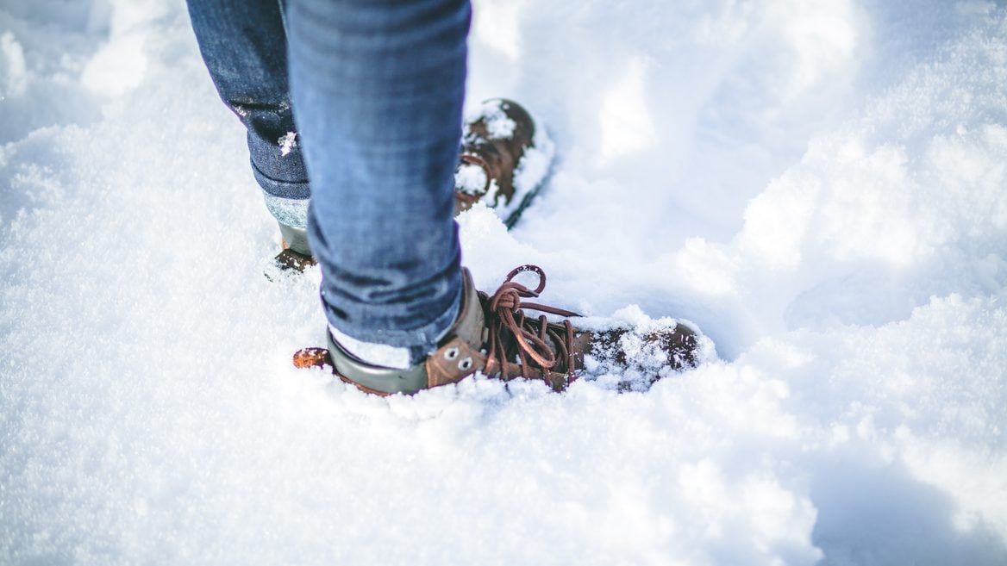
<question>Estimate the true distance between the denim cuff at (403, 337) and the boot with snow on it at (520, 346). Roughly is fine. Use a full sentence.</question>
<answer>The vector from the denim cuff at (403, 337) to the boot with snow on it at (520, 346) has a length of 12 centimeters.</answer>
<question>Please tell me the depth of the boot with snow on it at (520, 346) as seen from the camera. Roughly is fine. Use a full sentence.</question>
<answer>The boot with snow on it at (520, 346) is at a depth of 52 centimeters.</answer>
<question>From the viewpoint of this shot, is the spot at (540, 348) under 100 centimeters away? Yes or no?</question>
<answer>yes</answer>
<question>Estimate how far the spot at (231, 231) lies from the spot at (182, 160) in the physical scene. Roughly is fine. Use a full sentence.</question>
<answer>In the real scene, the spot at (182, 160) and the spot at (231, 231) are separated by 14 centimeters, point to point.</answer>
